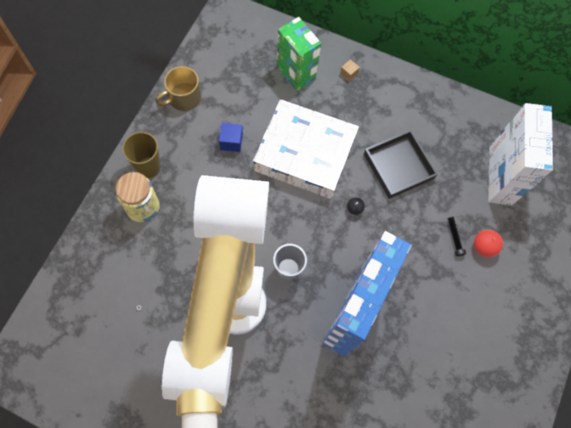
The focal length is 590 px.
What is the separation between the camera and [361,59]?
5.214 feet

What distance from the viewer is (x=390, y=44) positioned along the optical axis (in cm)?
176.0

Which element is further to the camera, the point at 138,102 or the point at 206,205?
the point at 138,102

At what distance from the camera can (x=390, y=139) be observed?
1.477 m

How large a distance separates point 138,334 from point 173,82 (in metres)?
0.647

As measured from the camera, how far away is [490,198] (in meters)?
1.452

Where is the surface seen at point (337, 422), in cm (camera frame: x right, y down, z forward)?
(11.2, 44.9, 127.8)

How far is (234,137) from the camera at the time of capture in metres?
1.440

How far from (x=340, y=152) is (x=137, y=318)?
0.617 m

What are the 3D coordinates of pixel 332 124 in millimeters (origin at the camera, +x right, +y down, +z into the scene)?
(115, -220, 1454)

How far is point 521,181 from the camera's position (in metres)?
1.333

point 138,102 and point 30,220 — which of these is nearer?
point 30,220

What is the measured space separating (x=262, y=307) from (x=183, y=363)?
344mm

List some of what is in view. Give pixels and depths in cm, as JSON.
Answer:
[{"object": "box", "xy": [297, 53], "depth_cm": 140.5}, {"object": "ball", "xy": [355, 205], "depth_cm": 140.3}, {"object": "bolt", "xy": [456, 238], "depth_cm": 141.1}]

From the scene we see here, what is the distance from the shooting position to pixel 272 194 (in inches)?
57.07

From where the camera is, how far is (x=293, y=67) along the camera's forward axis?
1.474 meters

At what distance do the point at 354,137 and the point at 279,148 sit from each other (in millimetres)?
196

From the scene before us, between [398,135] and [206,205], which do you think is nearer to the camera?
[206,205]
